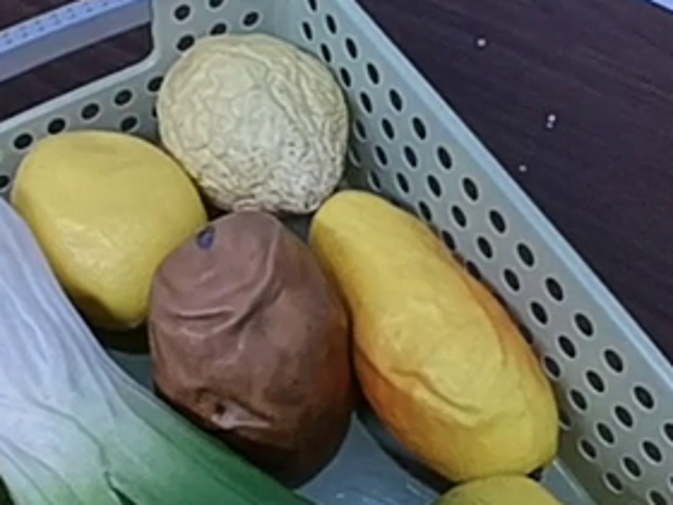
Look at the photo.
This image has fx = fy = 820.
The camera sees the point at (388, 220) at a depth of 0.279 metres.
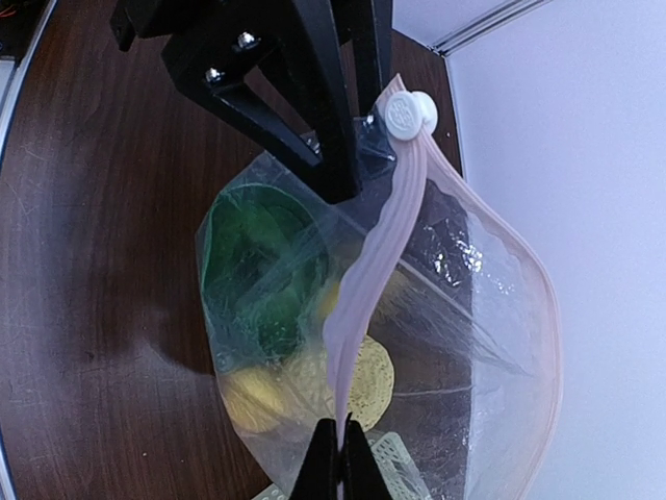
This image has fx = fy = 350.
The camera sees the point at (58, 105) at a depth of 0.269 metres.
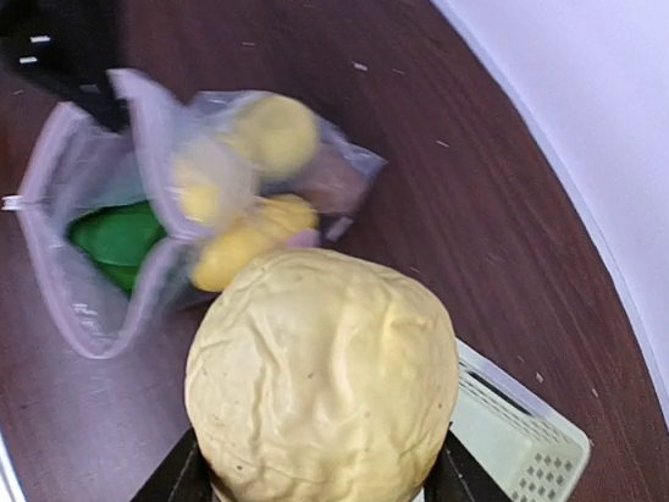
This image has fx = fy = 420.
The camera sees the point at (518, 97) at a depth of 0.495 metres.
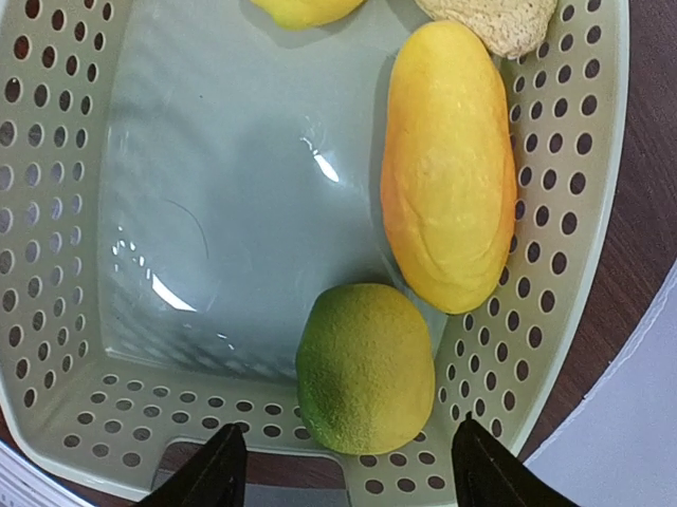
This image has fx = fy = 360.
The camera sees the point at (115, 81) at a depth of 0.136 metres.
